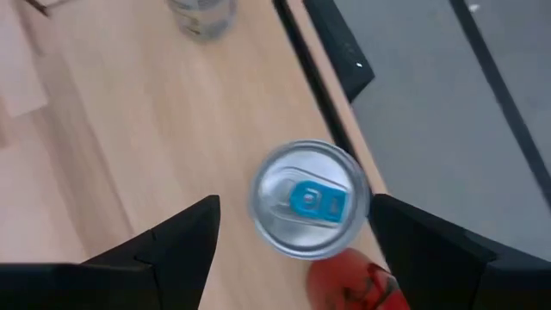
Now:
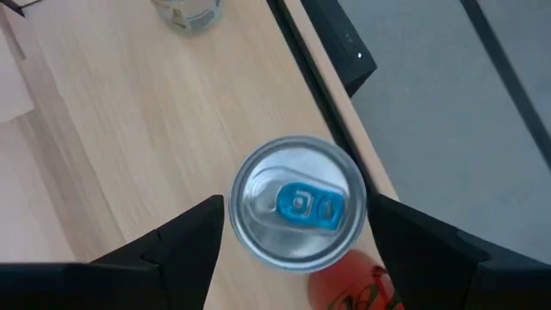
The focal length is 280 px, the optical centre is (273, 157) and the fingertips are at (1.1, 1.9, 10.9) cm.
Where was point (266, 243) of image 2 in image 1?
[279, 233]
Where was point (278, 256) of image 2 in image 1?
[288, 244]
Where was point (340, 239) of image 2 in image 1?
[343, 231]
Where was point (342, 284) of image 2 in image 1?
[338, 277]
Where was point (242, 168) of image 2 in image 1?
[259, 165]
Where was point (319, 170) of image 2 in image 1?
[327, 171]
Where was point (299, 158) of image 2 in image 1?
[309, 159]
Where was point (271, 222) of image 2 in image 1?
[284, 215]
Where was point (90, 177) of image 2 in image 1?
[101, 173]
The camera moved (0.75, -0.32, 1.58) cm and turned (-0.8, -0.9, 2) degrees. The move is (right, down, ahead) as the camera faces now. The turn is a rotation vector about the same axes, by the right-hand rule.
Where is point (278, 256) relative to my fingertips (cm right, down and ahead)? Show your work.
Match in image 1: (288, 244)
Lens distortion: small
Without the rotation = (288, 244) rotated by (0.8, 0.9, -2) degrees = (295, 239)
Parallax in x = 295 − 278 = 17 px
Pixels from centre = 295 − 273 = 22 px
Depth = (focal length × move right − pixels from centre × move ahead) ÷ parallax = (280 × 0.75 − 22 × 1.58) ÷ 17 = (210 − 34.76) ÷ 17 = 175.24 ÷ 17 = 10.3 cm
Right of the camera = (x − centre x) × depth ÷ focal length = (278 − 273) × 10.3 ÷ 280 = 0.2 cm
Down from the camera = (y − centre y) × depth ÷ focal length = (256 − 157) × 10.3 ÷ 280 = 3.6 cm
Offset = (right, down, depth) − fingertips = (0.2, 3.6, 10.3) − (1.1, 1.9, 10.9) = (-0.9, 1.7, -0.6) cm
Is that point where the fingertips would close? maybe
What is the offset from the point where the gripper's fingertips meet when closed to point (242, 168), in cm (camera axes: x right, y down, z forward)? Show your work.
Match in image 1: (259, 165)
Lens distortion: small
Without the rotation = (259, 165) rotated by (0.8, 0.9, -2) degrees = (264, 161)
Parallax in x = 264 − 242 = 22 px
Pixels from centre = 264 − 273 = -9 px
Depth = (focal length × move right − pixels from centre × move ahead) ÷ parallax = (280 × 0.75 − (-9) × 1.58) ÷ 22 = (210 − (-14.22)) ÷ 22 = 224.22 ÷ 22 = 10.2 cm
Right of the camera = (x − centre x) × depth ÷ focal length = (242 − 273) × 10.2 ÷ 280 = -1.1 cm
Down from the camera = (y − centre y) × depth ÷ focal length = (168 − 157) × 10.2 ÷ 280 = 0.4 cm
Offset = (right, down, depth) − fingertips = (-1.1, 0.4, 10.2) − (1.1, 1.9, 10.9) = (-2.2, -1.5, -0.7) cm
Is that point where the fingertips would close? maybe
